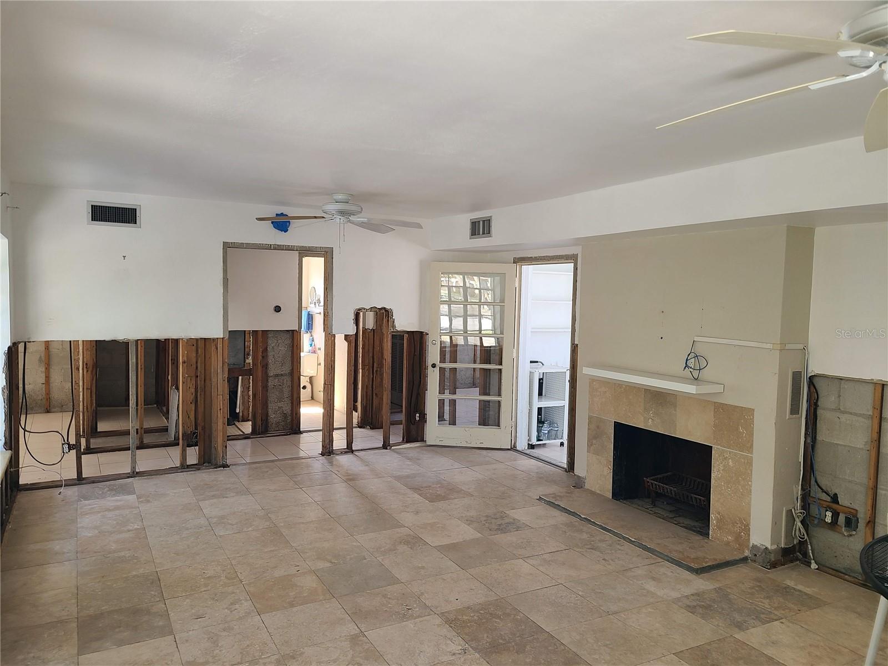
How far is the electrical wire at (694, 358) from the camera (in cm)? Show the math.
Edges: (695, 340), (683, 370)
True size ≈ 23.3 cm
Apparent size = √((695 − 683)² + (370 − 340)²) = 32 px
Focal length ≈ 670 px
Distance = focal length × true size / apparent size = 670 × 23.3 / 32 = 487.8 cm
